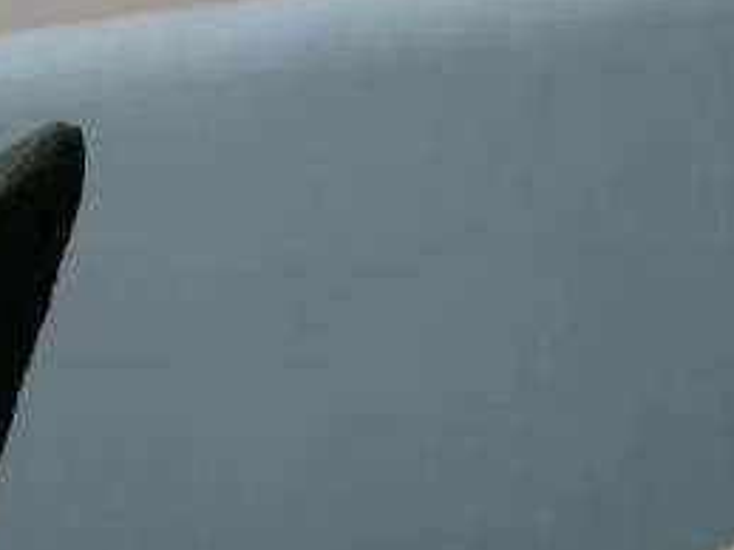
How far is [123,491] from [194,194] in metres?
0.20

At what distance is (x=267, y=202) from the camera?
0.70m

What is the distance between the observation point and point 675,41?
0.63 meters

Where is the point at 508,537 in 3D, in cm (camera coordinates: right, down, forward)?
(11.0, 15.1, 72.6)

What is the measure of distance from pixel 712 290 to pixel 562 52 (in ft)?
0.56

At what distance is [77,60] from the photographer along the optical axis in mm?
725

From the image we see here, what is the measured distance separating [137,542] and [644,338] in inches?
16.71

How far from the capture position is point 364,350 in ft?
2.33

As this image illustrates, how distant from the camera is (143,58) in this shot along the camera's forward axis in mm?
709

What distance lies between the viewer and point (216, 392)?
0.74 m

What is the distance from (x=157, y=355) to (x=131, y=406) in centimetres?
4.1

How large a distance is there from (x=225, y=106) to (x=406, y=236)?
15.6 cm

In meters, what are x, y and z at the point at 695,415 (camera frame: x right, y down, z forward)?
(0.243, 0.077, 0.688)

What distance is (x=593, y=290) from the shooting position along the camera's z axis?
678mm

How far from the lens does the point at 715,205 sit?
653 millimetres

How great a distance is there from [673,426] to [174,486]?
39.1 cm

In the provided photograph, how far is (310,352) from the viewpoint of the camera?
717 mm

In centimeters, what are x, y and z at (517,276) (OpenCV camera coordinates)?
(11.1, 0.0, 68.3)
